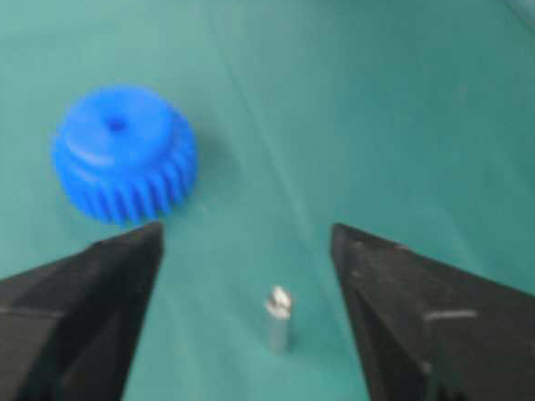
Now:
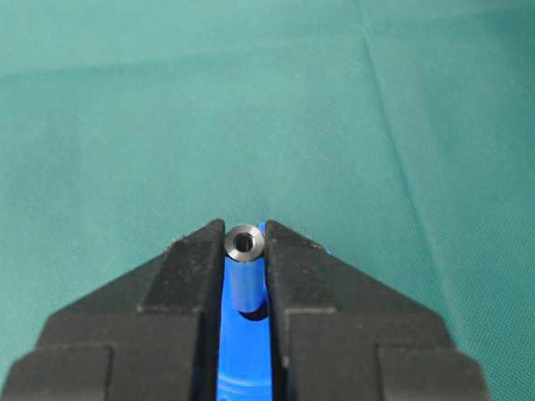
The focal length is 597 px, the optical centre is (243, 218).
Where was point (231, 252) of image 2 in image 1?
moved
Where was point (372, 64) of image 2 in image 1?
[209, 10]
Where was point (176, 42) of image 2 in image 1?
[68, 11]
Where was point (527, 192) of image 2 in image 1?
[317, 69]
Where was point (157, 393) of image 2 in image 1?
on the gripper
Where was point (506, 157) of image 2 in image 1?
[303, 52]
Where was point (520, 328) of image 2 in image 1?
[314, 144]
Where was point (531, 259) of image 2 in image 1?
[321, 106]
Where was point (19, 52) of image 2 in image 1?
out of view
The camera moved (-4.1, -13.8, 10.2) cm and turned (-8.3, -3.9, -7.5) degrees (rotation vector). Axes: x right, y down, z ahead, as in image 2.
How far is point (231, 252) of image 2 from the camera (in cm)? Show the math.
In image 1: it moved, so can't triangulate
Estimated depth ≈ 14.8 cm
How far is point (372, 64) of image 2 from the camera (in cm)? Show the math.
In image 1: (209, 10)
Lens distortion: small
Corrected for the turn = (209, 10) rotated by (8.3, 3.9, 7.5) degrees = (284, -93)
Parallax in y = -93 - 64 = -157 px
Pixels from centre = -93 - 218 = -311 px
Depth = (focal length · move down - pixels from centre · move ahead) / parallax = (597 · (-13.8) - (-311) · 10.2) / (-157) = (-8238.6 - (-3172.2)) / (-157) = -5066.4 / (-157) = 32.3 cm
